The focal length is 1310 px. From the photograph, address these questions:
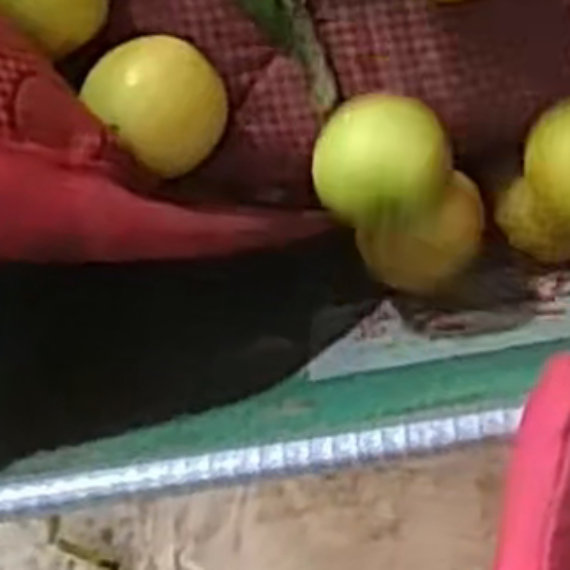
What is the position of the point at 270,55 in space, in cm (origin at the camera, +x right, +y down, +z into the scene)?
(-0.4, -6.2, 35.4)

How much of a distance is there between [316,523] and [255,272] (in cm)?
9.1

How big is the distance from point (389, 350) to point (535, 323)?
0.135ft

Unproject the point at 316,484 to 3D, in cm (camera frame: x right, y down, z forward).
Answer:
(0.9, 5.5, 37.0)

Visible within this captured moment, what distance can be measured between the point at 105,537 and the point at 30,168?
12.2 cm

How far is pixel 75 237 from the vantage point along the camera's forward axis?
30.3 cm

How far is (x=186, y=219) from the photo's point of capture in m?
0.326

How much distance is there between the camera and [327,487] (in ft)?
1.210

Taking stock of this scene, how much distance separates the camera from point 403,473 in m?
0.369

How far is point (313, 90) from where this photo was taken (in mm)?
350

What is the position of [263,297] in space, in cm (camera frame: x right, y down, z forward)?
(-0.7, 0.4, 42.9)

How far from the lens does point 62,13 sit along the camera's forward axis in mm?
334

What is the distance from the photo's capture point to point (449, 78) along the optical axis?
0.354 metres

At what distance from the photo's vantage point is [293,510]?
14.58 inches

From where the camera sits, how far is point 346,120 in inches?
13.13
